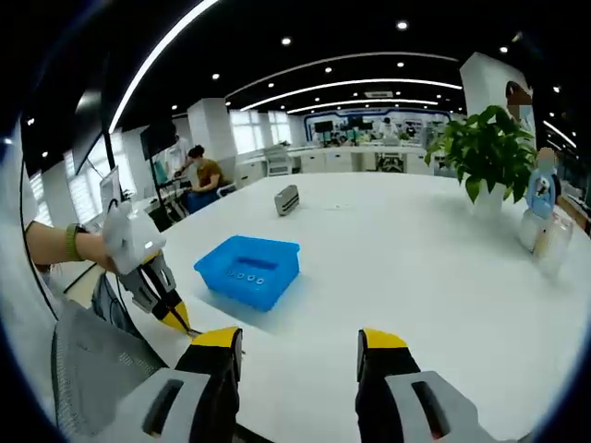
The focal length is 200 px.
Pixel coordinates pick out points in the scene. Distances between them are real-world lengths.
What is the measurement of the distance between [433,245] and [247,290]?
371 mm

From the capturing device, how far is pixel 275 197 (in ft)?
1.91

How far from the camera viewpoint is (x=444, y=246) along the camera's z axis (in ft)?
1.08

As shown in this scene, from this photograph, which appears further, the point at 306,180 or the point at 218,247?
the point at 306,180

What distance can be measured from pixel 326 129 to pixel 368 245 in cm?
515.7

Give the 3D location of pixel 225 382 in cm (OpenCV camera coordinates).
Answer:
(-2.8, 5.8, 5.7)

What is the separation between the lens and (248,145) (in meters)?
5.08

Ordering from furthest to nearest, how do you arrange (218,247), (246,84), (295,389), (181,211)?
(246,84) → (181,211) → (218,247) → (295,389)

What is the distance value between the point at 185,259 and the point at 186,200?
1862 millimetres

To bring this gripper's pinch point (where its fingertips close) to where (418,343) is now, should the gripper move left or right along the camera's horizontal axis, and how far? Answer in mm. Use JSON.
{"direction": "right", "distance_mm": 145}

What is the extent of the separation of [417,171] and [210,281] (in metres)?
2.68

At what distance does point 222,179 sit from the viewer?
2078mm

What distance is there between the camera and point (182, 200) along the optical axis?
200.7 cm

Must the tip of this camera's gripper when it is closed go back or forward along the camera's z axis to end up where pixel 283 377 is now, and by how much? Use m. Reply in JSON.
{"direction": "forward", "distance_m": 0.054}

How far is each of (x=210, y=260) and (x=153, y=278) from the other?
137mm

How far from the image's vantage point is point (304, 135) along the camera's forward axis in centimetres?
545.7

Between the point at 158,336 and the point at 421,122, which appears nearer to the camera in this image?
the point at 158,336

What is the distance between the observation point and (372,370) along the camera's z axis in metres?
0.06

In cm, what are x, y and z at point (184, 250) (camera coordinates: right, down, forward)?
(-33.5, 4.5, 50.3)

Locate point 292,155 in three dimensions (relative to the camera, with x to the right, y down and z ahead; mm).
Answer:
(-93, -1260, 2902)

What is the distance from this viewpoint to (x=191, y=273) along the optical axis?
394mm

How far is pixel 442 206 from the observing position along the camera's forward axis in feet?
1.64

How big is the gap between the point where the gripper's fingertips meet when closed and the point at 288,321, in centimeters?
14.4

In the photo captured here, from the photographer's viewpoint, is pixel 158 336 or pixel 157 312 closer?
pixel 157 312

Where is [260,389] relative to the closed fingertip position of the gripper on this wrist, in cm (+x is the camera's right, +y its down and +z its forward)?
(-4.6, 11.3, 4.0)

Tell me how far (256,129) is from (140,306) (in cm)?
607.6

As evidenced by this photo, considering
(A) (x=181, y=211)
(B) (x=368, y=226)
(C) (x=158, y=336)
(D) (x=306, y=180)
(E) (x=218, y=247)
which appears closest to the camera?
(C) (x=158, y=336)
